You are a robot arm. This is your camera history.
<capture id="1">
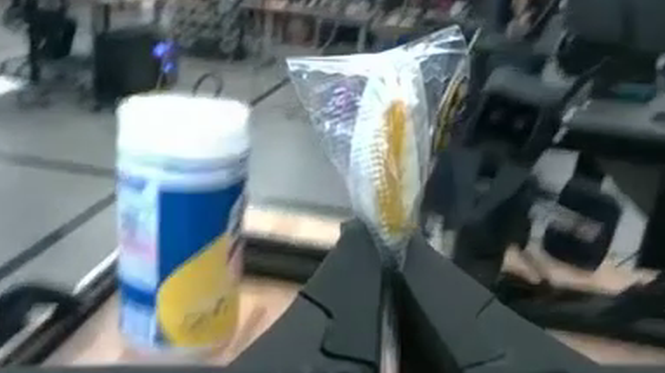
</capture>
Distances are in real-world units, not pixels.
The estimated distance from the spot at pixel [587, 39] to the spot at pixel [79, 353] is 106.7 centimeters.
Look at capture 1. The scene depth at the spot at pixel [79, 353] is 49.1 centimeters.
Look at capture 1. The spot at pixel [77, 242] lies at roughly 248.5 centimeters from the camera.
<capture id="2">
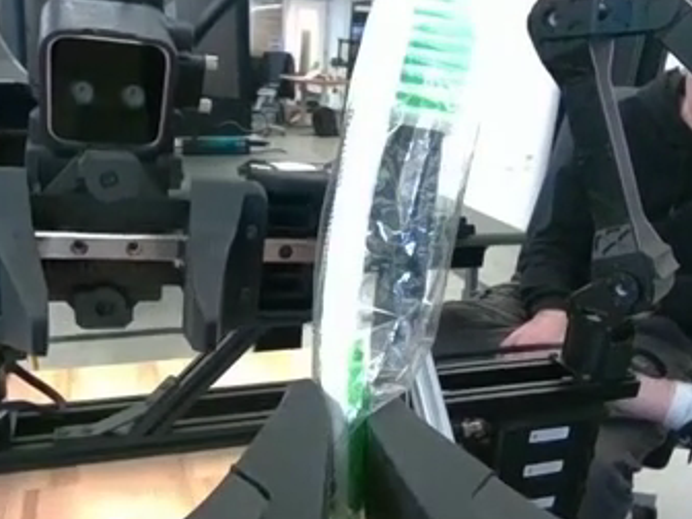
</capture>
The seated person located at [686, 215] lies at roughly 125.6 centimeters from the camera.
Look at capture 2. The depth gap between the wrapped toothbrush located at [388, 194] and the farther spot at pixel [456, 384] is 58.9 centimeters.
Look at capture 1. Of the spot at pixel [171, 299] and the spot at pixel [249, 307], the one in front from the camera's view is the spot at pixel [171, 299].
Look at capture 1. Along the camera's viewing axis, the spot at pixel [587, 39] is 112.3 centimeters out.
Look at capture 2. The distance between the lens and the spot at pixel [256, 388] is 62.9 centimeters.
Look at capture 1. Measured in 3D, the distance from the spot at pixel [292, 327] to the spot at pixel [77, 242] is 267.6 centimeters.
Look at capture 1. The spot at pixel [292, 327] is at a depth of 6.7 centimeters.
